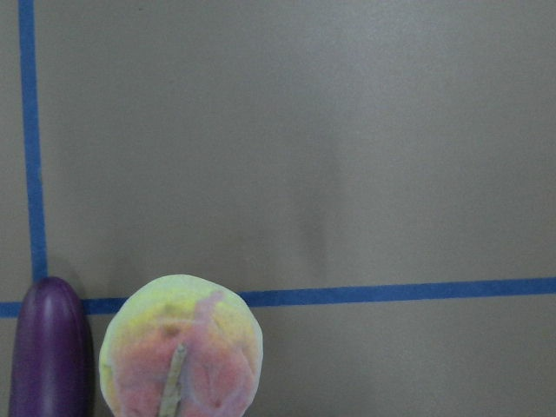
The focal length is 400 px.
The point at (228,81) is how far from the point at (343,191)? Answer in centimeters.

10.0 cm

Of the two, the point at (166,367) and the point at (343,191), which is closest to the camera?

The point at (166,367)

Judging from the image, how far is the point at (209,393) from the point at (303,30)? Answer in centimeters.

21.2 cm

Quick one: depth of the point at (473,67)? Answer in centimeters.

24.7 cm

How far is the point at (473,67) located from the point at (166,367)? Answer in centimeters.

24.2 cm

